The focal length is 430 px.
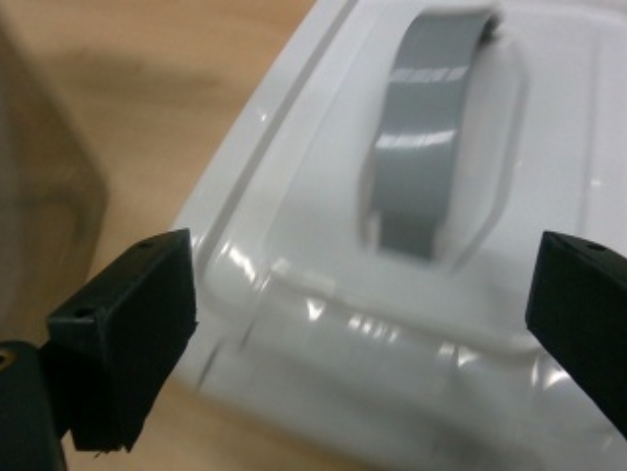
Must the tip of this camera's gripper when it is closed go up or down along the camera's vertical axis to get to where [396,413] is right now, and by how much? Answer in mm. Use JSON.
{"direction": "down", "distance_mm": 45}

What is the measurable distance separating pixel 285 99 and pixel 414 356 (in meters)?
0.130

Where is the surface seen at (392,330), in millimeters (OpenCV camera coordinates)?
(26, 31, 137)

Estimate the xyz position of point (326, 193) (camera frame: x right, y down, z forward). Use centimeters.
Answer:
(0.5, -1.7, 16.8)

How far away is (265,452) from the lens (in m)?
0.123

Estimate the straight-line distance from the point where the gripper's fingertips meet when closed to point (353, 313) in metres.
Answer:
0.035

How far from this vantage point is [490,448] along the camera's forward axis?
11.6 centimetres

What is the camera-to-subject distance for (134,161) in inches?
7.53

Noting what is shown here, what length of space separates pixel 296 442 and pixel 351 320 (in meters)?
0.040

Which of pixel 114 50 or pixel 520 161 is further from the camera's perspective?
pixel 114 50

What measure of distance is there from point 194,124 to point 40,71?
0.366ft

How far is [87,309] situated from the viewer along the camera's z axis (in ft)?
0.202

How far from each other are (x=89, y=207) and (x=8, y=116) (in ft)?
0.289

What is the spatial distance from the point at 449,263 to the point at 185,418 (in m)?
0.099

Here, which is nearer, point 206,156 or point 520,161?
point 520,161

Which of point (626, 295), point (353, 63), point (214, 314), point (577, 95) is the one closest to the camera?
point (626, 295)

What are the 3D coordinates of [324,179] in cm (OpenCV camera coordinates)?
(0.4, -2.3, 17.2)

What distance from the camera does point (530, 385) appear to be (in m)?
0.123

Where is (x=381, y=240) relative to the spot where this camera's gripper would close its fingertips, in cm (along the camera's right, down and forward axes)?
(1.4, -0.5, 4.0)

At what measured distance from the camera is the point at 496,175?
163 mm

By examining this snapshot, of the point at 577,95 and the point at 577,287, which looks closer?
the point at 577,287

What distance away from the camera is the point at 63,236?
0.570ft

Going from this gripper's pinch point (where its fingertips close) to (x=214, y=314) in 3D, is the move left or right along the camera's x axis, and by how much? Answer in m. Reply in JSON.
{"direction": "left", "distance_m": 0.044}

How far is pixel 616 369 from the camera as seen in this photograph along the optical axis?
6.8cm

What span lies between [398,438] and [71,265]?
0.135m

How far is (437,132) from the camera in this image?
13.5cm

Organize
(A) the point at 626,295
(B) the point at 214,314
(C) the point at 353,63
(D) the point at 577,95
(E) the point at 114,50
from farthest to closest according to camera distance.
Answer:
(E) the point at 114,50 > (C) the point at 353,63 > (D) the point at 577,95 > (B) the point at 214,314 > (A) the point at 626,295
